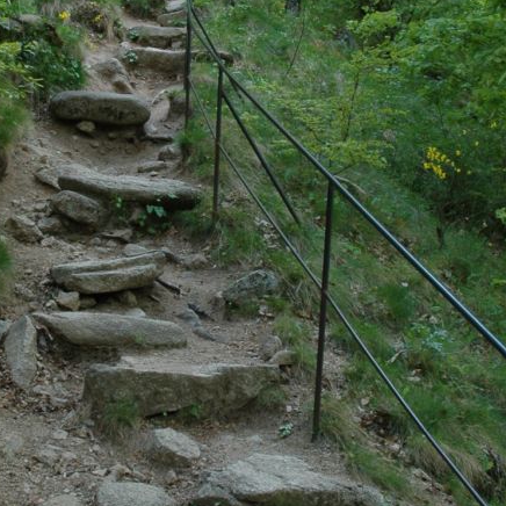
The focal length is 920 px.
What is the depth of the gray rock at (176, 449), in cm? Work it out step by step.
Endpoints: (144, 448), (200, 448)
Actual size ~ 29.3 cm
Size in pixels = 200 - 144 = 56 px
Depth = focal length * actual size / size in pixels = 920 * 29.3 / 56 = 481.4 cm
